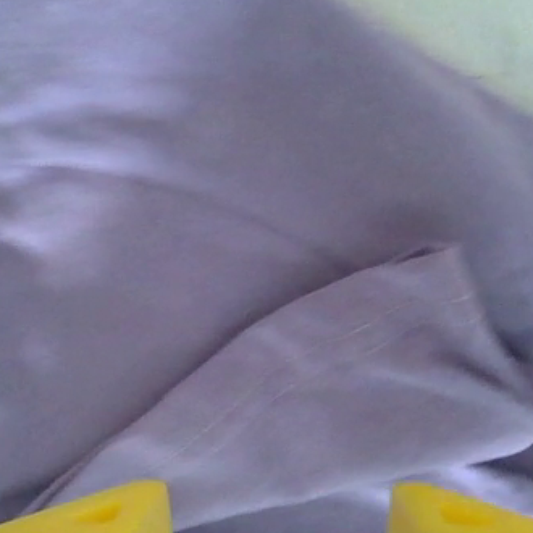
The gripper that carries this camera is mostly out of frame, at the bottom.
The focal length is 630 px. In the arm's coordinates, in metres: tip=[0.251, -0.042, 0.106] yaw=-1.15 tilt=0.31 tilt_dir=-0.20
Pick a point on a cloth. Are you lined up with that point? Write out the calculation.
Cloth: pixel (144, 215)
Where the gripper would land: (222, 335)
Offset right in the picture ≈ -0.021 m
Offset up in the picture ≈ 0.036 m
Picture right, in the arm's axes = (cos(yaw), sin(yaw)) = (cos(-1.15), sin(-1.15)) = (0.408, -0.913)
Picture up, in the arm's axes = (-sin(yaw), cos(yaw)) = (0.913, 0.408)
Move = offset right * picture right + offset up * picture up = -0.021 * (0.408, -0.913) + 0.036 * (0.913, 0.408) = (0.024, 0.034) m
Target = tip + move = (0.251, -0.042) + (0.024, 0.034) = (0.275, -0.008) m
Length of the move = sqrt(0.024^2 + 0.034^2) = 0.042 m
Lined up (within 0.02 m)? 0.042 >= 0.02, so no
